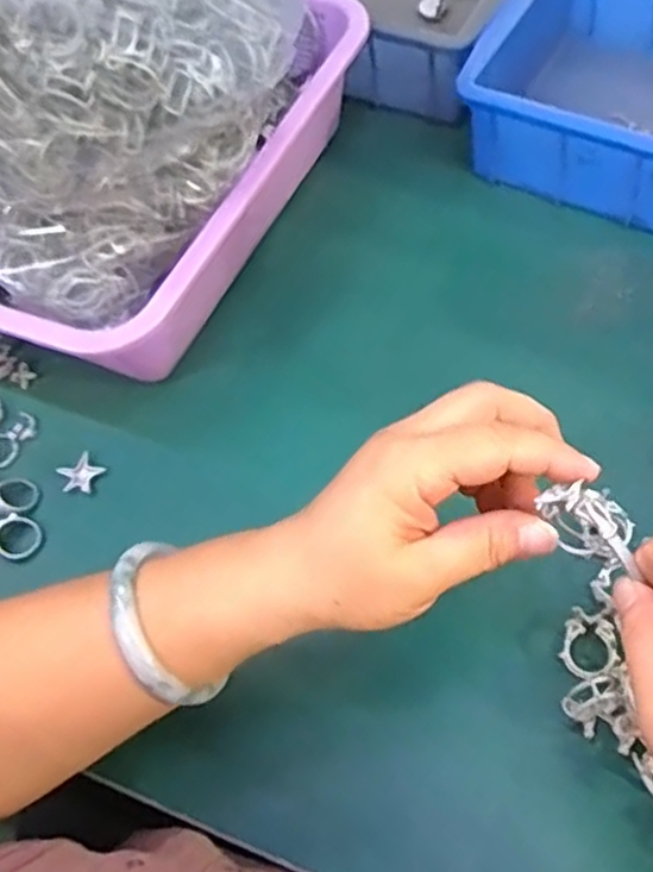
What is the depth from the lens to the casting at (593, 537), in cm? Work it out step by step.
Opposite edges: (536, 497), (639, 577)
Actual span across the line of sight ≈ 4.8 cm
Span in the image = √((639 − 536)² + (577 − 497)²) = 130 px
Focal length ≈ 810 px
Distance = focal length × actual span ÷ span in the image = 810 × 4.8 ÷ 130 = 29.9 cm
